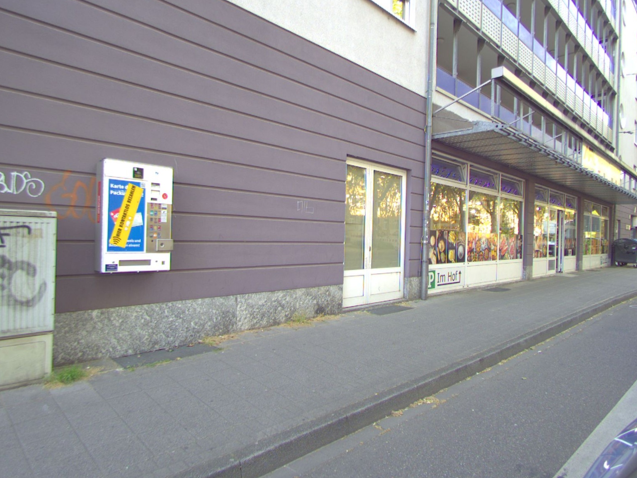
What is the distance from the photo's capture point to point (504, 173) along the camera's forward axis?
12272mm

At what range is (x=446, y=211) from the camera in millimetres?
28565

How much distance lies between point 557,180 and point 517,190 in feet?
9.09

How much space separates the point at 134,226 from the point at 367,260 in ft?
14.1

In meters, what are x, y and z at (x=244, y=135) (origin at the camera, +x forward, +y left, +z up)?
(5.12, 0.93, 1.25)

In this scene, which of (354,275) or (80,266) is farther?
(354,275)

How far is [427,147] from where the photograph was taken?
27.2ft

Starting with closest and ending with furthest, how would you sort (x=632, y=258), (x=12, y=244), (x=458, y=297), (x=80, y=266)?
(x=12, y=244)
(x=80, y=266)
(x=458, y=297)
(x=632, y=258)

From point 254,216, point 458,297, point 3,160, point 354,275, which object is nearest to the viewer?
point 3,160

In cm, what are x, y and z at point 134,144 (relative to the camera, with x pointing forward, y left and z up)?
(412, 188, 93)

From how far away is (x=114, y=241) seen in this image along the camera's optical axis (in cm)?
375

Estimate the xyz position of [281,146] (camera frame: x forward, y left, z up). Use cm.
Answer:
(556, 51, 120)

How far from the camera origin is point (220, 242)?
4891mm

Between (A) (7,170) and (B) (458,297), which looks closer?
(A) (7,170)

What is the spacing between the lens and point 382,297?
7558mm

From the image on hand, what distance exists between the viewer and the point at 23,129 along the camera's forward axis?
11.2 ft

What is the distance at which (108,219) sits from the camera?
3703mm

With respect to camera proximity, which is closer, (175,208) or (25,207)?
(25,207)

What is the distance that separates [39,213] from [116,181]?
2.38 feet

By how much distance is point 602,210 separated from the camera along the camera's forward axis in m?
20.7

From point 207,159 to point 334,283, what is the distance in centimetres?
277

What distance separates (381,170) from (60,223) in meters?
5.29

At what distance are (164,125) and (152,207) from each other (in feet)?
3.08
